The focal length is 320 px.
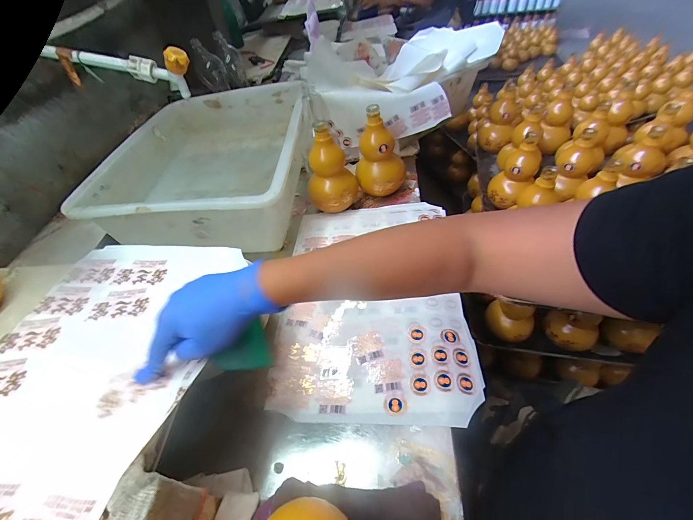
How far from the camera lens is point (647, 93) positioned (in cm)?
130.0

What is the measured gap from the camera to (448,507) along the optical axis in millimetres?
330

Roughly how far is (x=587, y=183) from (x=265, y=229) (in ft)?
2.014

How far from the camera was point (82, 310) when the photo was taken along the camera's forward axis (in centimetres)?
40.2

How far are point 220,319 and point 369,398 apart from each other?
0.755ft

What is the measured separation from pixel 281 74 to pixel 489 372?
1.213 meters

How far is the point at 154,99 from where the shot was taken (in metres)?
1.074

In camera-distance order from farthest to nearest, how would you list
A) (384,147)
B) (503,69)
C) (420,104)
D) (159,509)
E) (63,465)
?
(503,69) > (420,104) > (384,147) > (63,465) > (159,509)

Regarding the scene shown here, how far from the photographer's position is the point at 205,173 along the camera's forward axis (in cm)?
72.0

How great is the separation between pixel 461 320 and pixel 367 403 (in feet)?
0.594

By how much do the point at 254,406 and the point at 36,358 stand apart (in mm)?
249

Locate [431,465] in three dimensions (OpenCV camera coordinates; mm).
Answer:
(93, 225, 355)

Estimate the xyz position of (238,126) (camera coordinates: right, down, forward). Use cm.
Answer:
(-26.4, -32.8, 79.7)

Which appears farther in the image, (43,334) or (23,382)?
(43,334)

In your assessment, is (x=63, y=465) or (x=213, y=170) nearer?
(x=63, y=465)

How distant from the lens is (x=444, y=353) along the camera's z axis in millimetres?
437

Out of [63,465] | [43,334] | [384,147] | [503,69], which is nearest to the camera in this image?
[63,465]

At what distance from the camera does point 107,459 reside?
0.283 metres

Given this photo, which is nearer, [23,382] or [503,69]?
[23,382]

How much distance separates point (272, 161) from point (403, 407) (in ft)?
1.829

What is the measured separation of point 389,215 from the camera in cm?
64.5

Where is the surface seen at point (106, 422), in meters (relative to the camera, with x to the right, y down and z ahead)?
(-0.226, 0.153, 0.306)

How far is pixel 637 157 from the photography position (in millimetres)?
667
